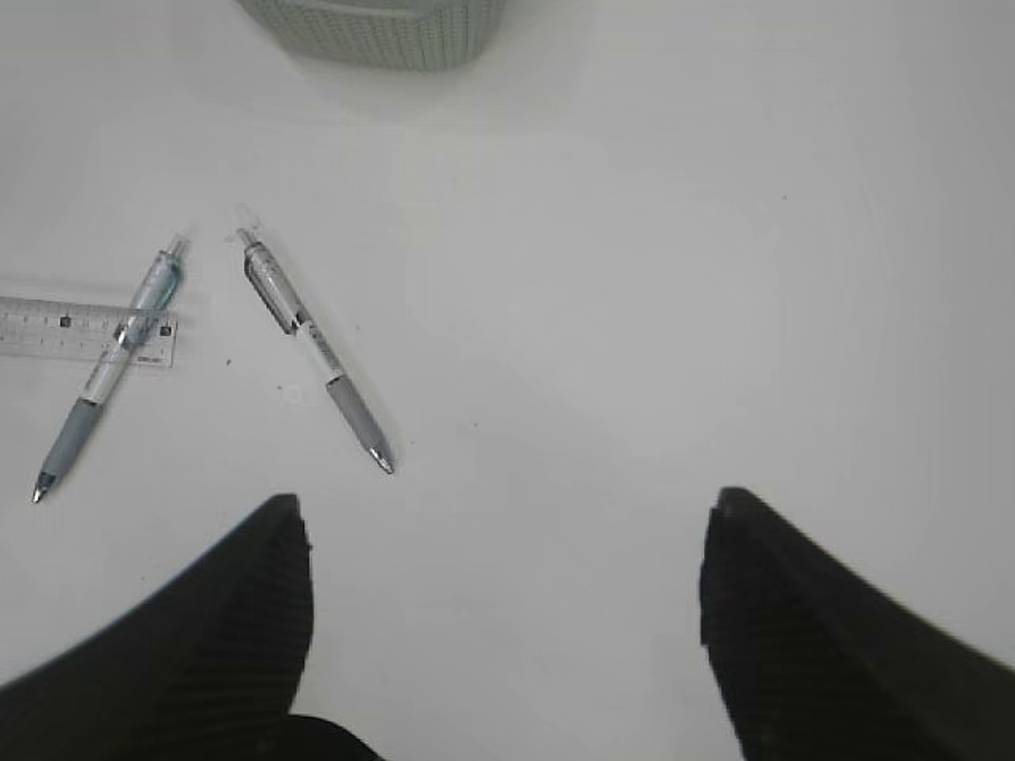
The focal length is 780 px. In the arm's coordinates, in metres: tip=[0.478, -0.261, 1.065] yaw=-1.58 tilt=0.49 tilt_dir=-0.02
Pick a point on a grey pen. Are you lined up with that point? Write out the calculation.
Grey pen: pixel (316, 351)
Spot straight below the gripper: (489, 432)
Error right in the picture ≈ -0.088 m
Error up in the picture ≈ 0.041 m
Picture right, in the arm's axes = (cos(yaw), sin(yaw)) = (cos(-1.58), sin(-1.58)) = (-0.009, -1.000)
Picture up, in the arm's axes = (-sin(yaw), cos(yaw)) = (1.000, -0.009)
Move = error right * picture right + error up * picture up = -0.088 * (-0.009, -1.000) + 0.041 * (1.000, -0.009) = (0.042, 0.088) m
New position = tip + move = (0.478, -0.261) + (0.042, 0.088) = (0.520, -0.173) m
Length of the move = sqrt(0.042^2 + 0.088^2) = 0.098 m
Lined up (within 0.02 m)? 0.098 >= 0.02, so no
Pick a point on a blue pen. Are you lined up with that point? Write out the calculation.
Blue pen: pixel (110, 367)
Spot straight below the gripper: (489, 432)
Error right in the picture ≈ -0.191 m
Error up in the picture ≈ 0.034 m
Picture right, in the arm's axes = (cos(yaw), sin(yaw)) = (cos(-1.58), sin(-1.58)) = (-0.009, -1.000)
Picture up, in the arm's axes = (-sin(yaw), cos(yaw)) = (1.000, -0.009)
Move = error right * picture right + error up * picture up = -0.191 * (-0.009, -1.000) + 0.034 * (1.000, -0.009) = (0.036, 0.191) m
New position = tip + move = (0.478, -0.261) + (0.036, 0.191) = (0.514, -0.070) m
Length of the move = sqrt(0.036^2 + 0.191^2) = 0.194 m
Lined up (within 0.02 m)? 0.194 >= 0.02, so no
